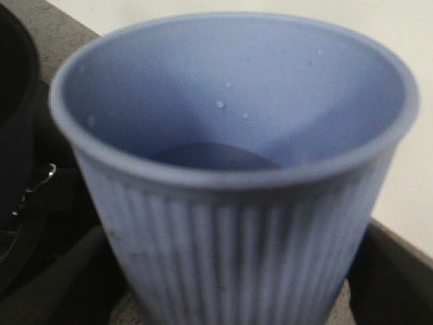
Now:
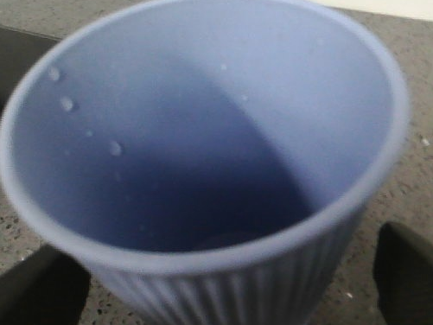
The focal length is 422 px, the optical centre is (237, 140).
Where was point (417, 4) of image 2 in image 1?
[409, 225]
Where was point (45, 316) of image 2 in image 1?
on the gripper
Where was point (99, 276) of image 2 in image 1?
on the gripper
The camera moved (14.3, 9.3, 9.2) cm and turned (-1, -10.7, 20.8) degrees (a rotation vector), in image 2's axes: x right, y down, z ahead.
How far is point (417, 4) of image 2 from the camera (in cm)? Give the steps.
In image 1: (409, 225)
Lens distortion: small
Without the rotation = (409, 225) rotated by (1, 10.7, -20.8) degrees = (528, 138)
Parallax in y = 138 − 4 = 134 px
Pixels from centre = 138 − 140 = -2 px
Depth = (focal length × move down − pixels from centre × move ahead) ÷ parallax = (422 × 9.3 − (-2) × 9.2) ÷ 134 = (3924.6 − (-18.4)) ÷ 134 = 3943 ÷ 134 = 29.4 cm
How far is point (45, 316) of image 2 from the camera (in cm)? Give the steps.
In image 1: it moves with the camera, so can't triangulate
Depth by eye ≈ 8.8 cm
